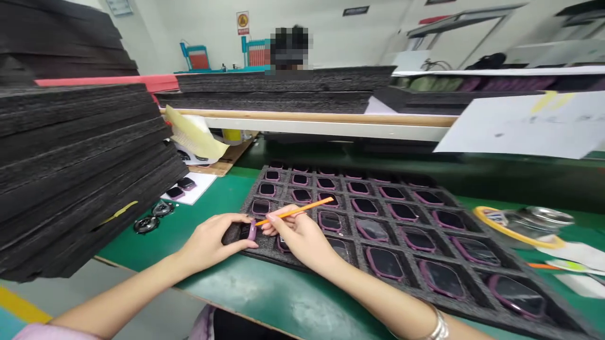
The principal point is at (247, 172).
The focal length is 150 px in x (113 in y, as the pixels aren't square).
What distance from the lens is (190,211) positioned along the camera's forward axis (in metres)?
0.377

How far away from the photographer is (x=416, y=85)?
25.0cm

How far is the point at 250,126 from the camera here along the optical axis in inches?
12.76

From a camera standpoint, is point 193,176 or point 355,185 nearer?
point 355,185

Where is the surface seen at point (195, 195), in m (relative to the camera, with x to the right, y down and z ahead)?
(-0.138, 0.083, 0.405)

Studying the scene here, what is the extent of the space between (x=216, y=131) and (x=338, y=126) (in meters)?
0.441

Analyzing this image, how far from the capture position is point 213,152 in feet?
1.374

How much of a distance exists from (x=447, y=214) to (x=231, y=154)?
0.572m

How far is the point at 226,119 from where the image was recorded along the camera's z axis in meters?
0.328

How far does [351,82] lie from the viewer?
0.227 m

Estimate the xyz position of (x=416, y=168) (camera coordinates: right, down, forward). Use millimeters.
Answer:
(624, -18, 558)

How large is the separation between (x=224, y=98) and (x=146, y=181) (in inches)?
11.72

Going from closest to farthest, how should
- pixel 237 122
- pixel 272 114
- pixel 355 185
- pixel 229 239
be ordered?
1. pixel 229 239
2. pixel 272 114
3. pixel 237 122
4. pixel 355 185

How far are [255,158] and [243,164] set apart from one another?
72mm

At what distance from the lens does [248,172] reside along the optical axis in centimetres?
50.0

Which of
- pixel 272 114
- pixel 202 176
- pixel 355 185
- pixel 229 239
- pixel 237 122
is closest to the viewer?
pixel 229 239

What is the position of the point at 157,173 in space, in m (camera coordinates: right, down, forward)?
(-0.221, 0.004, 0.375)

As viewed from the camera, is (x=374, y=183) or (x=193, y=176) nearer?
(x=374, y=183)

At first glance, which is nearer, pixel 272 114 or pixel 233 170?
pixel 272 114

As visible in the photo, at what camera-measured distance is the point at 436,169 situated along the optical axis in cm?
55.4

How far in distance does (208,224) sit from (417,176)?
54.8 cm

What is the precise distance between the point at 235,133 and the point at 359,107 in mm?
424

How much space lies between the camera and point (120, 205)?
0.305 m
